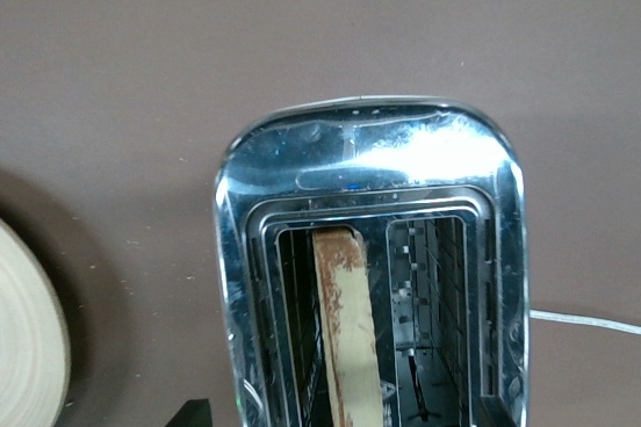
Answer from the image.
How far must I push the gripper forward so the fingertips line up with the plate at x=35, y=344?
Roughly 8.3 inches.
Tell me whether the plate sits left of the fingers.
Yep.
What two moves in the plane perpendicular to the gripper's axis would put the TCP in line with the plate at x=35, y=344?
10.8 inches to the left, 2.0 inches down.
